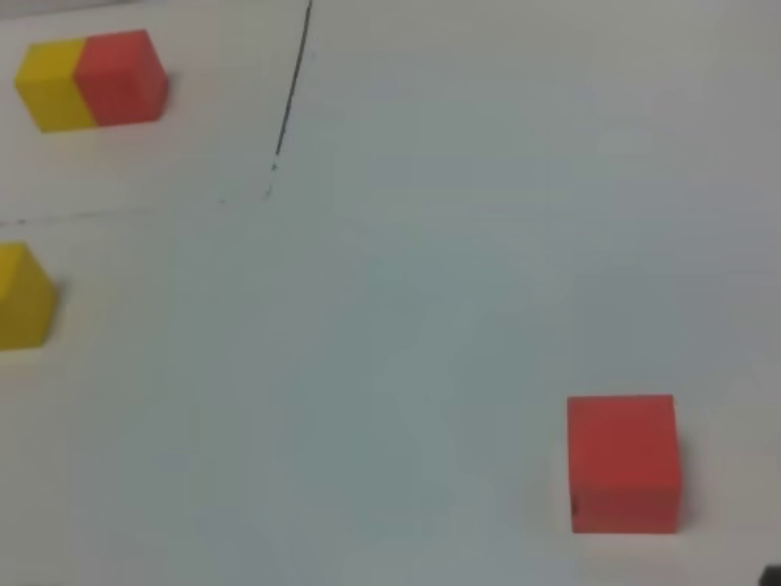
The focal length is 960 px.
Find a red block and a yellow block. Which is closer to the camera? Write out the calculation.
Red block: pixel (621, 436), depth ≈ 35.9 cm
Yellow block: pixel (45, 79), depth ≈ 56.6 cm
Depths: 35.9 < 56.6
Answer: red block
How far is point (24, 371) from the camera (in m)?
0.477
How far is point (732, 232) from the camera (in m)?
0.460
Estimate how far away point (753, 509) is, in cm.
37.0
